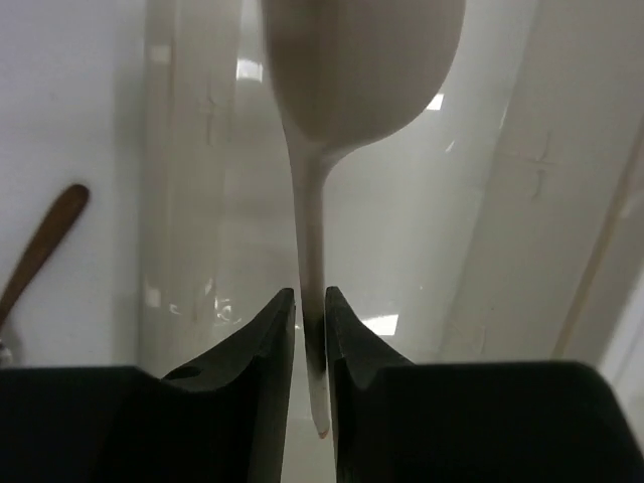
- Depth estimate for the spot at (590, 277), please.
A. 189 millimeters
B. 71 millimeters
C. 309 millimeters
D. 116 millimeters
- D. 116 millimeters
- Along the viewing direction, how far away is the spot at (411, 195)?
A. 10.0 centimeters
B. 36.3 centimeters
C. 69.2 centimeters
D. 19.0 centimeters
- D. 19.0 centimeters
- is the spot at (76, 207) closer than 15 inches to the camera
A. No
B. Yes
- B. Yes
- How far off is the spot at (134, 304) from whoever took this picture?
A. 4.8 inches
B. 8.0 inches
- B. 8.0 inches
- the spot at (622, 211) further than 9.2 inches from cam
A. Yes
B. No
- B. No
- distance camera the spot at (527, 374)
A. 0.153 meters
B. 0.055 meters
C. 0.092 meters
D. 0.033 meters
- D. 0.033 meters
